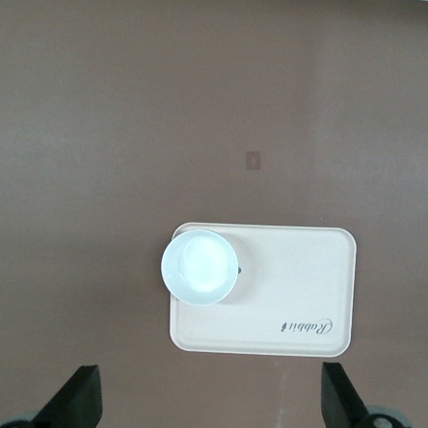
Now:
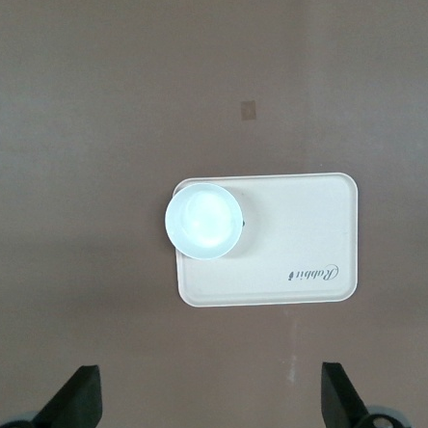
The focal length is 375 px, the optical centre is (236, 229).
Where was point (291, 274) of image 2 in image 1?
[284, 325]
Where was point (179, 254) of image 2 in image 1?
[173, 297]
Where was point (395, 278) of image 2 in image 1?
[390, 338]
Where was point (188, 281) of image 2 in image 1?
[180, 324]
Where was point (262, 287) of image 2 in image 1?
[254, 336]
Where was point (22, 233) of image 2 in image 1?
[21, 262]
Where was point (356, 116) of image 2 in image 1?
[359, 173]
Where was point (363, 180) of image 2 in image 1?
[363, 237]
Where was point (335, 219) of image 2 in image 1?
[332, 273]
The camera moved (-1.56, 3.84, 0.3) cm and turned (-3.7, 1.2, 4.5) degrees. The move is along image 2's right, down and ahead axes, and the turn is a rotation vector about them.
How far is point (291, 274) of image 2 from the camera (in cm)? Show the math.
In image 1: (284, 325)
Lens distortion: small
Corrected for the turn = (284, 325) rotated by (3.7, -1.2, -4.5) degrees = (282, 296)
Parallax in y = 296 - 274 = 22 px
Pixels from centre = 296 - 229 = 67 px
Depth = (focal length · move down - pixels from centre · move ahead) / parallax = (375 · 3.84 - 67 · 0.3) / 22 = (1440 - 20.1) / 22 = 1419.9 / 22 = 64.5 cm
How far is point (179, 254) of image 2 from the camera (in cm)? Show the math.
In image 1: (173, 297)
Lens distortion: small
Corrected for the turn = (173, 297) rotated by (3.7, -1.2, -4.5) degrees = (170, 277)
Parallax in y = 277 - 254 = 23 px
Pixels from centre = 277 - 229 = 48 px
Depth = (focal length · move down - pixels from centre · move ahead) / parallax = (375 · 3.84 - 48 · 0.3) / 23 = (1440 - 14.4) / 23 = 1425.6 / 23 = 62.0 cm
